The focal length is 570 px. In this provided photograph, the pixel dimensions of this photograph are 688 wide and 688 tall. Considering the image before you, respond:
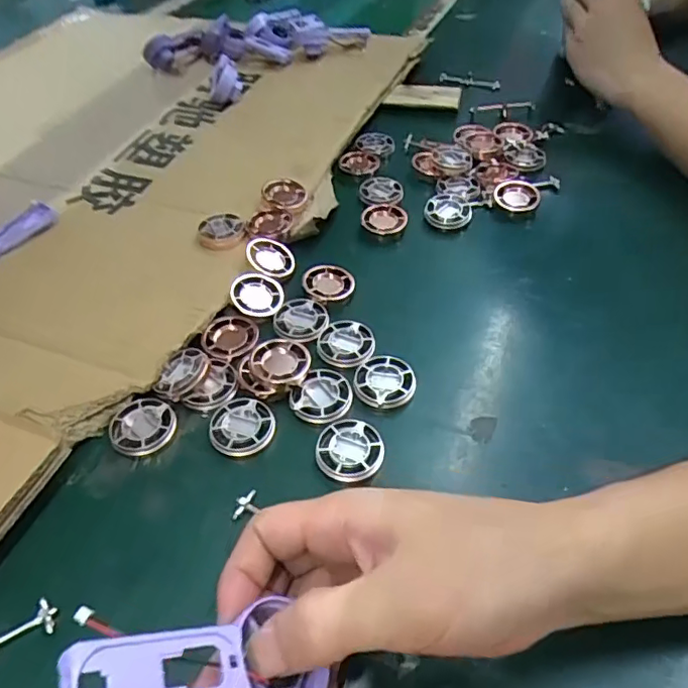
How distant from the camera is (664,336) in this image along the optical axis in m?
0.420

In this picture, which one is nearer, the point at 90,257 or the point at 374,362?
the point at 374,362

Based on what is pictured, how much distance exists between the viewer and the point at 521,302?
431 millimetres

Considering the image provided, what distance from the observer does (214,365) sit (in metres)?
0.380

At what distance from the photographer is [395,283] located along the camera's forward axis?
1.457ft

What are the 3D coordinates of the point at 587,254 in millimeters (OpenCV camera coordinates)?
(208, -76, 486)

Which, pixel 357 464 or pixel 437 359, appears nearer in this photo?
pixel 357 464

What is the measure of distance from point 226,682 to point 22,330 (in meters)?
0.321

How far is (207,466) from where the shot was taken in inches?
13.36

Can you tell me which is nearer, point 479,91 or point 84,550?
point 84,550

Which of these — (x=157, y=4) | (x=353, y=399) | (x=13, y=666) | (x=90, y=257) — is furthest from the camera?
(x=157, y=4)

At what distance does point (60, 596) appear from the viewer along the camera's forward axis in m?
0.288

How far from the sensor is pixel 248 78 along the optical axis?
65.4 centimetres

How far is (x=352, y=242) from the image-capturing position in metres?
0.474

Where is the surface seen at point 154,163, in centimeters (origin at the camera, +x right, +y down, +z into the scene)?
(-18.4, -17.5, 55.3)

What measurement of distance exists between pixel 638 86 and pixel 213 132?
0.405 meters

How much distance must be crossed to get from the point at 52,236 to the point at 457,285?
13.47 inches

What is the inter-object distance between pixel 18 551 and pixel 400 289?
301mm

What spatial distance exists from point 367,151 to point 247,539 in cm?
42.8

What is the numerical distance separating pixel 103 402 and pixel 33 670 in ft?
0.497

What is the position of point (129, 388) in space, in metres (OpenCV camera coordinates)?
(-0.139, 0.029, 0.368)

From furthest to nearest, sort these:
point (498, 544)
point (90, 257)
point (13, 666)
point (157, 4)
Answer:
point (157, 4)
point (90, 257)
point (13, 666)
point (498, 544)

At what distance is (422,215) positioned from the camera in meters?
0.491
